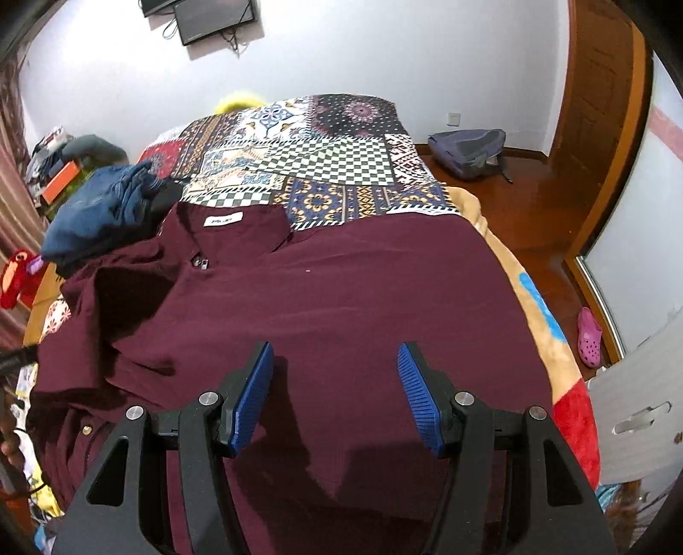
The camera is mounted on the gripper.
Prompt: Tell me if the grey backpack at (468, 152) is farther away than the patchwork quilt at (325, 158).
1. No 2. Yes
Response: 2.

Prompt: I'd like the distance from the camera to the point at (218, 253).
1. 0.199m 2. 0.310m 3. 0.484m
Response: 2.

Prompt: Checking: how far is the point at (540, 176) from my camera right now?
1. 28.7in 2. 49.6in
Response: 2.

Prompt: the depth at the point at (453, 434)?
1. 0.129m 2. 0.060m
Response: 2.

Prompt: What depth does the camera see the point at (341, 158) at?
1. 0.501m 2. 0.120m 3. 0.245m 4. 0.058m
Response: 1.

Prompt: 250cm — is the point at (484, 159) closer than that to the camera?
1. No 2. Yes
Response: 2.

